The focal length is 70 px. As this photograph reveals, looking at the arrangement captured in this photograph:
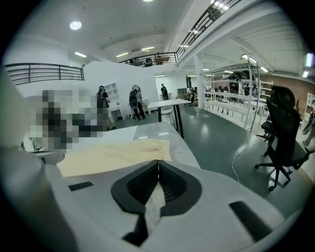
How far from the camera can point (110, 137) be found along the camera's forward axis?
1.626 feet

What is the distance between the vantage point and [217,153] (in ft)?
3.329

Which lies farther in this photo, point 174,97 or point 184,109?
point 174,97

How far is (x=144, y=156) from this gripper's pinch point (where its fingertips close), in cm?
17.2

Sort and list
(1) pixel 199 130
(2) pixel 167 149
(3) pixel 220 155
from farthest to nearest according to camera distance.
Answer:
(1) pixel 199 130 → (3) pixel 220 155 → (2) pixel 167 149

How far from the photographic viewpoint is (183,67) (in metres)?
4.246

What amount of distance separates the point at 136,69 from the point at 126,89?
111.0cm

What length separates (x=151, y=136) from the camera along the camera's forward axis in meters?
0.424

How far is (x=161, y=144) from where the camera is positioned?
0.952 ft

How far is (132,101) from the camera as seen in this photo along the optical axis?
2615 mm

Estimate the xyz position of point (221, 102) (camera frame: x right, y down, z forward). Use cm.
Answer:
(264.7, -88.7, 251.1)

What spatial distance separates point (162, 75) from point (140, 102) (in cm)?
409.6

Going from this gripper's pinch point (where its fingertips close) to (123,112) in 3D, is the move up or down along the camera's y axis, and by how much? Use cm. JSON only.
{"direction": "up", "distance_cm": 64.9}

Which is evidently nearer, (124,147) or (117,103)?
(124,147)

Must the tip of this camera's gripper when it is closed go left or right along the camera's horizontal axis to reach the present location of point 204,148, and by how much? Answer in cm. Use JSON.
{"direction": "right", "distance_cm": 84.7}

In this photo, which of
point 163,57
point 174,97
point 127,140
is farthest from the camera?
point 174,97

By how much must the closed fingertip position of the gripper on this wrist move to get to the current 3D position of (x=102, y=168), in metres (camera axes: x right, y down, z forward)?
(-0.215, 0.125, 0.121)

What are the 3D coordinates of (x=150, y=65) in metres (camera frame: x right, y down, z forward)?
(-0.572, -4.316, 4.643)

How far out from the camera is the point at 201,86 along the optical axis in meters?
2.745

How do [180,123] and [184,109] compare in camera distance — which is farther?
[184,109]

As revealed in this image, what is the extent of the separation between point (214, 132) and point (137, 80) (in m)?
3.889

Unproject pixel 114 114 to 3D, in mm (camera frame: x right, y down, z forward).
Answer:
(-2444, -499, 3855)

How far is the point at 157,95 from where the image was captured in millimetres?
3822

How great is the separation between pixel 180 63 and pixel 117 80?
12.621 ft

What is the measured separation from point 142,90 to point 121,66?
5.646 ft

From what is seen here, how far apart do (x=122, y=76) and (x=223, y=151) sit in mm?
4686

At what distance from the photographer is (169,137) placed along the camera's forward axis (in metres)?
0.387
